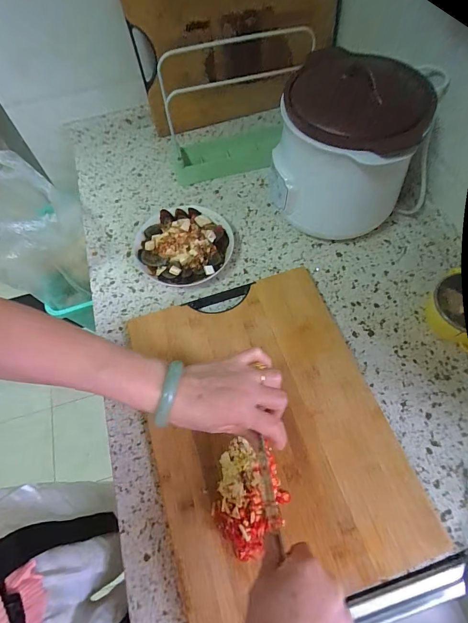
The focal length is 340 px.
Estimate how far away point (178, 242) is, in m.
0.56
